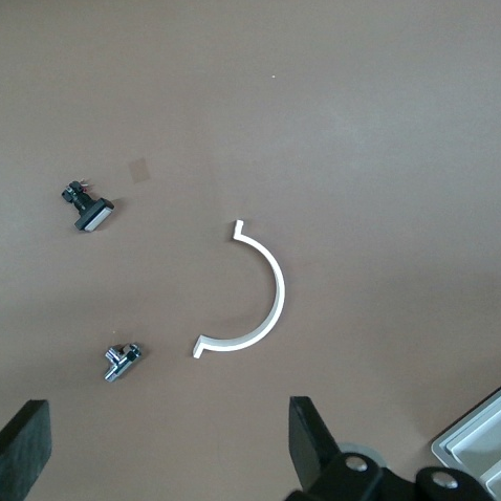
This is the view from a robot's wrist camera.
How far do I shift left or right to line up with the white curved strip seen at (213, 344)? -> right 3.2 centimeters
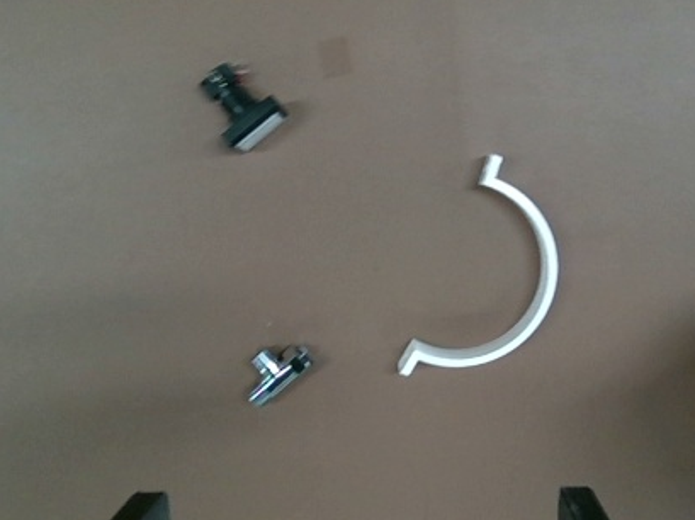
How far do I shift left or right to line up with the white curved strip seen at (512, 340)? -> right 9.5 centimeters
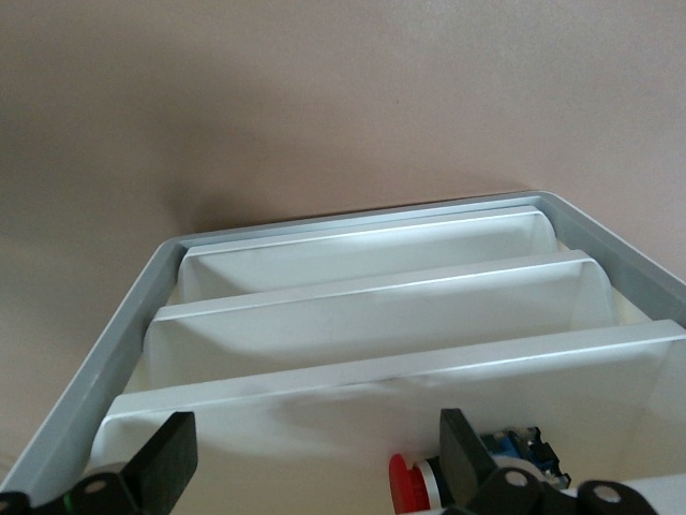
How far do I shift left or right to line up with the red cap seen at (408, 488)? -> right 3.9 centimeters
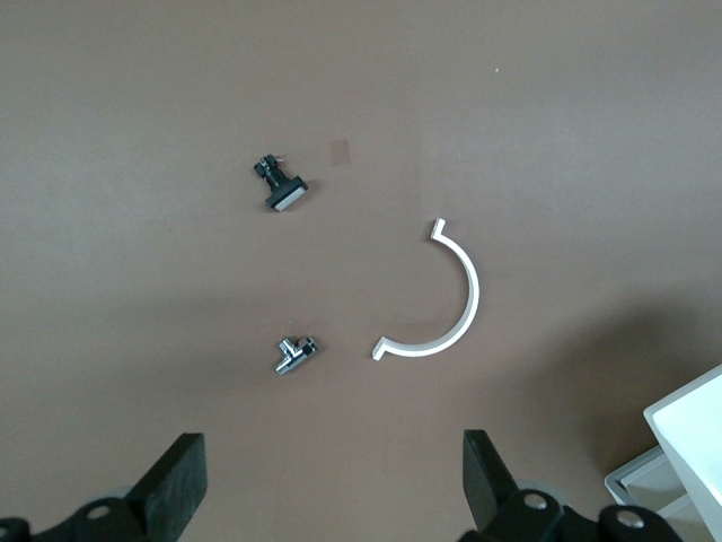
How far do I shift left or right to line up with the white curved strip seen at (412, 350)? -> right 7.1 centimeters
